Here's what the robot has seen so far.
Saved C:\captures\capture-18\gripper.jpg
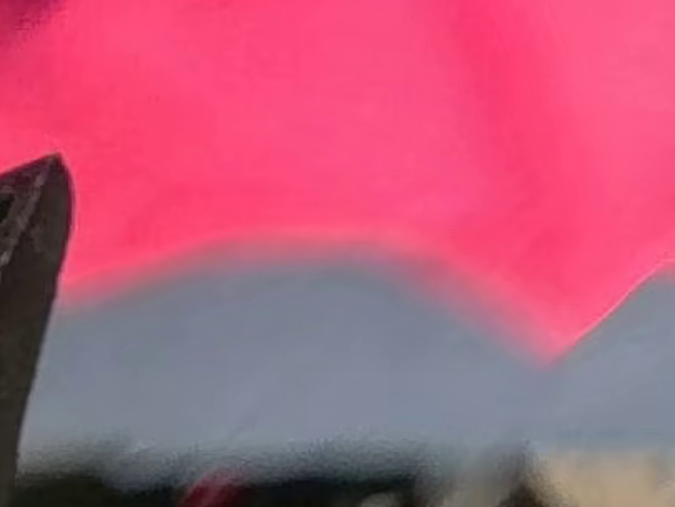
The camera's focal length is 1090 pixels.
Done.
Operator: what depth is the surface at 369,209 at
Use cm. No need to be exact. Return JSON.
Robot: {"result_cm": 24}
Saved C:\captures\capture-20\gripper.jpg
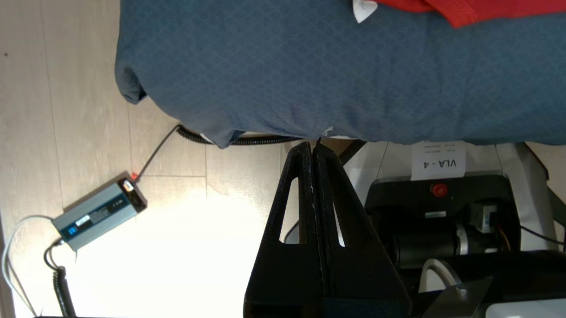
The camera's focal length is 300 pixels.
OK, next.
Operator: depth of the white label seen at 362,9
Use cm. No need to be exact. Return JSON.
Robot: {"result_cm": 20}
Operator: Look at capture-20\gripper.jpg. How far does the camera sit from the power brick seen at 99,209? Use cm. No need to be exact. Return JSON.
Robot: {"result_cm": 83}
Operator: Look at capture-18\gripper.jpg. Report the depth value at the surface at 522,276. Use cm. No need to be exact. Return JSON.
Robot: {"result_cm": 28}
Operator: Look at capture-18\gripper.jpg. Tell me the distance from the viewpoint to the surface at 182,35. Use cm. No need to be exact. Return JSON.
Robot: {"result_cm": 20}
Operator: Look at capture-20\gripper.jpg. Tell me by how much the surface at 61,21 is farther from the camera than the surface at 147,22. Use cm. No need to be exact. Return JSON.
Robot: {"result_cm": 52}
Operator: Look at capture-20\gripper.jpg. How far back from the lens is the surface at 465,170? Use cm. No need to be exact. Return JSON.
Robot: {"result_cm": 55}
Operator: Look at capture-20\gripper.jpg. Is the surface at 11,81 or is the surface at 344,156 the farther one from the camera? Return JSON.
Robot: {"result": "surface at 11,81"}
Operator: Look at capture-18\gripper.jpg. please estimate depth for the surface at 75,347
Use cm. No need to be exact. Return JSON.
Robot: {"result_cm": 24}
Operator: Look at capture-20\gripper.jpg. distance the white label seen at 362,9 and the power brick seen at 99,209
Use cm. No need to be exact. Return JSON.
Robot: {"result_cm": 88}
